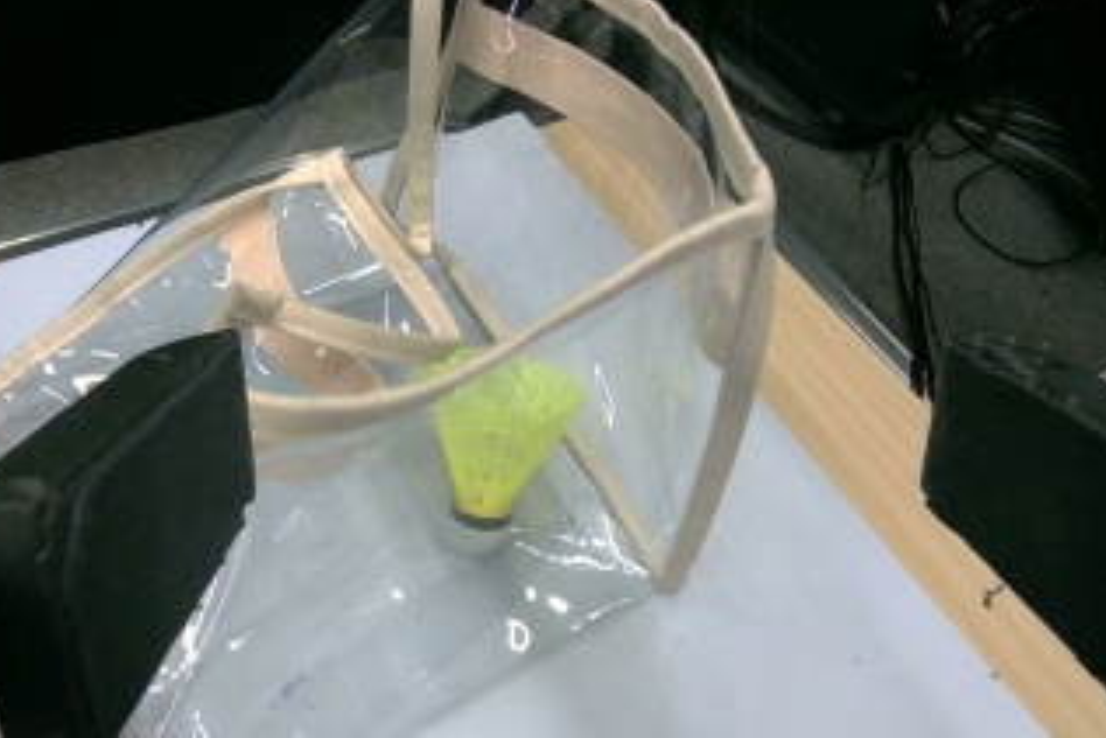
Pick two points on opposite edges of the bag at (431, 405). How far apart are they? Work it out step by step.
Actual span ~ 24.9 cm
Opposite edges: (204, 177), (629, 603)
Apparent span = sqrt((629 - 204)**2 + (603 - 177)**2) = 602 px
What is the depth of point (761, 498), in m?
0.35
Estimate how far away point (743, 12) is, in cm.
156.8
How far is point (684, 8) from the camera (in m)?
1.31
